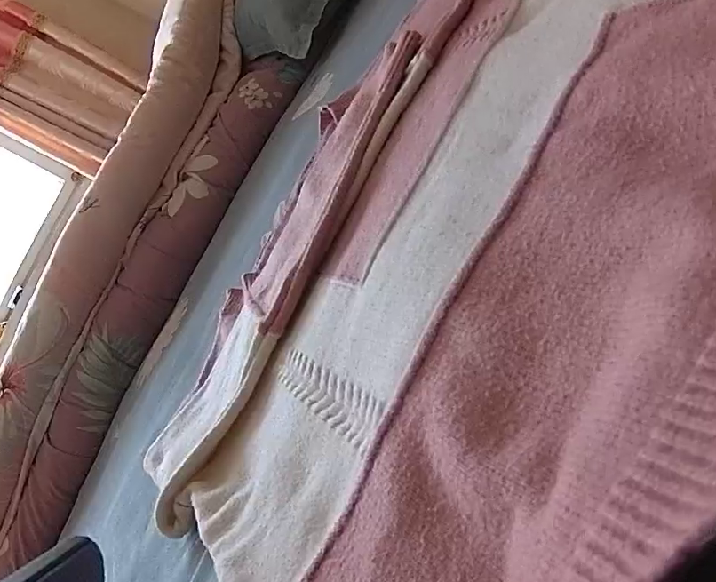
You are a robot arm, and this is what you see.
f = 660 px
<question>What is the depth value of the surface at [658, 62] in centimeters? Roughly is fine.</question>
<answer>Roughly 20 cm</answer>
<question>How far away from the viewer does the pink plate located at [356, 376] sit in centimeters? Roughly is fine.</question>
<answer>Can't see any pink plate</answer>
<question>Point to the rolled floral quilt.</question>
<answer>[114, 285]</answer>
